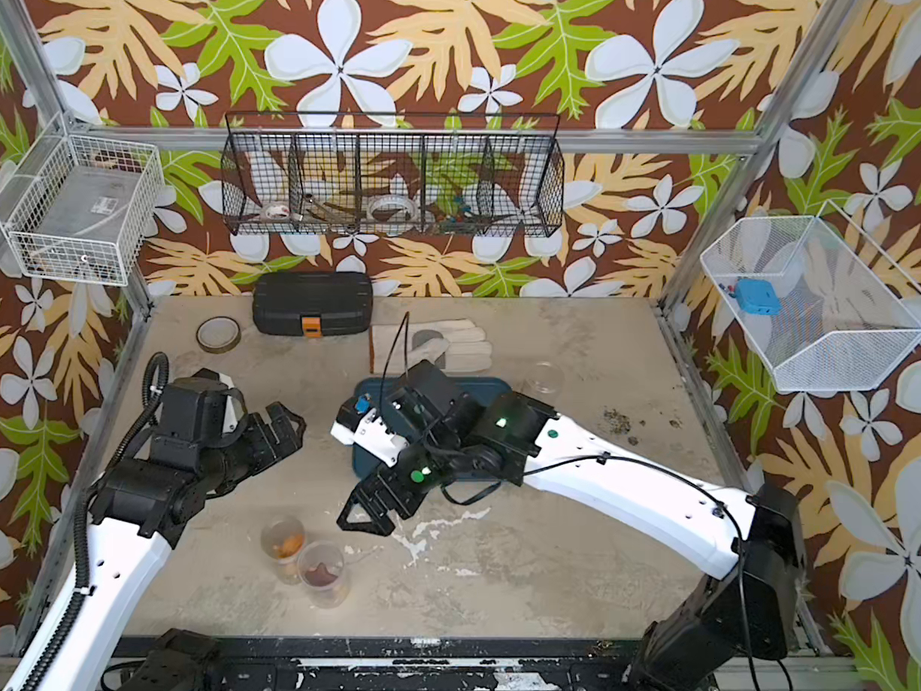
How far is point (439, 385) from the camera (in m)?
0.57
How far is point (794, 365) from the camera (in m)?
0.71
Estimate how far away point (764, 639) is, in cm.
44.6
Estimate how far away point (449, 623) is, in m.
0.82
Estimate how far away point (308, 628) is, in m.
0.82
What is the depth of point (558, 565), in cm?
87.5
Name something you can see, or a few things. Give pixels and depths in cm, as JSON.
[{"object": "clear jar brown cookies", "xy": [325, 574], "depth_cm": 79.4}, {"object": "blue object in basket", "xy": [757, 297], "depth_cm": 87.7}, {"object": "clear jar orange cookies", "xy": [284, 541], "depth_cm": 82.5}, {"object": "black tool case", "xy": [318, 304], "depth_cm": 115.1}, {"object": "black base rail", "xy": [569, 679], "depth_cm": 77.0}]
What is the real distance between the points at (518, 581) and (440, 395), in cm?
45.1
